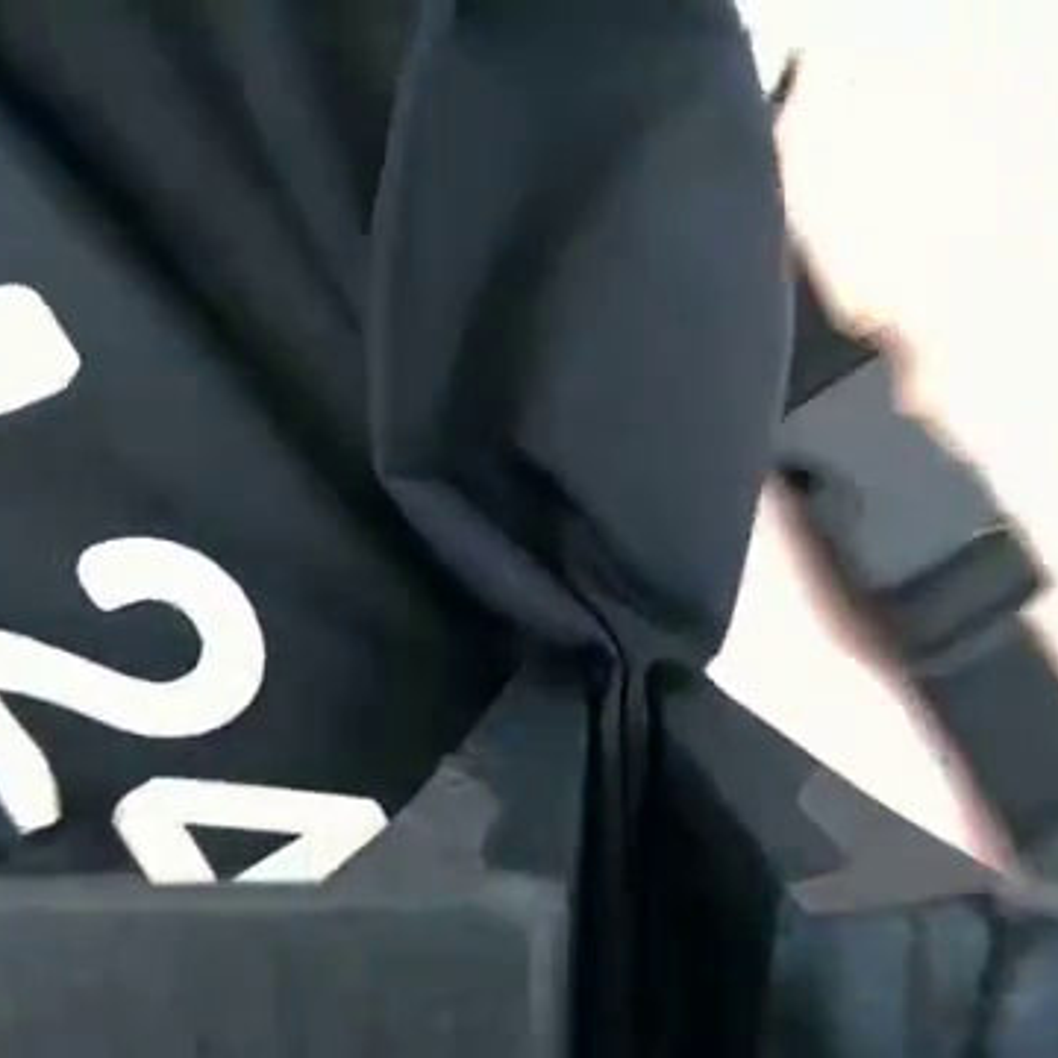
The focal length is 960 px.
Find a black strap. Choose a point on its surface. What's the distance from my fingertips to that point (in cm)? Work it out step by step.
Where the fingertips would meet: at (611, 694), depth ≈ 10.9 cm
Black strap: at (933, 562), depth ≈ 16.4 cm
Ahead = object depth - fingertip depth = 16.4 - 10.9 = 5.5 cm
Right of the fingertips ≈ 6.1 cm
Down from the fingertips ≈ -1.3 cm
Straight-line distance = √(ahead² + right² + down²) = √(5.5² + 6.1² + (-1.3)²) = 8.3 cm
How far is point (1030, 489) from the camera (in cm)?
16.1
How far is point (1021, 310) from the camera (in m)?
0.162
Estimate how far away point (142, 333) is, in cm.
15.0
